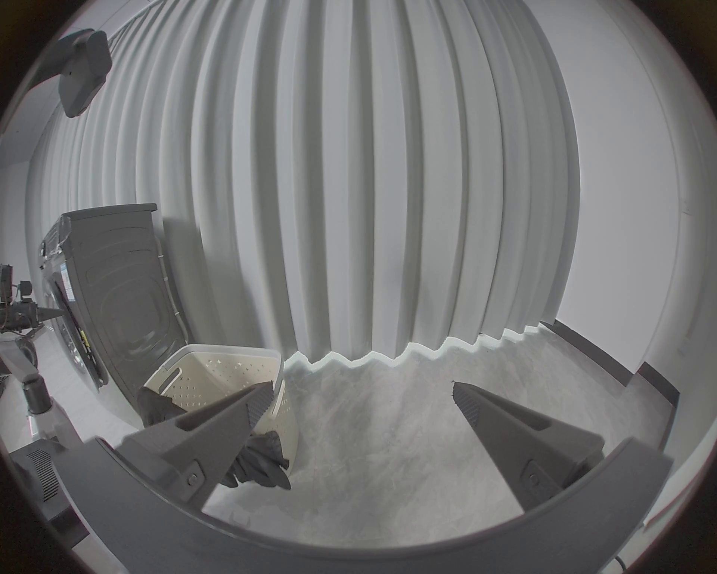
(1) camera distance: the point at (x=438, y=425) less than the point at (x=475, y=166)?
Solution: yes
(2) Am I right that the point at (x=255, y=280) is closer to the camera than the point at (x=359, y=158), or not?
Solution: no
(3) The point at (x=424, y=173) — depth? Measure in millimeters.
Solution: 736 millimeters.
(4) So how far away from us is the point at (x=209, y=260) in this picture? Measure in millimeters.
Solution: 698 millimeters.
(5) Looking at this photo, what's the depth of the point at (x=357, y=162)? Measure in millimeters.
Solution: Roughly 653 millimeters from the viewpoint.
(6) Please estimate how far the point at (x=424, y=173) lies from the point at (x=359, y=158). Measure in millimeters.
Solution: Somewhere around 290 millimeters.
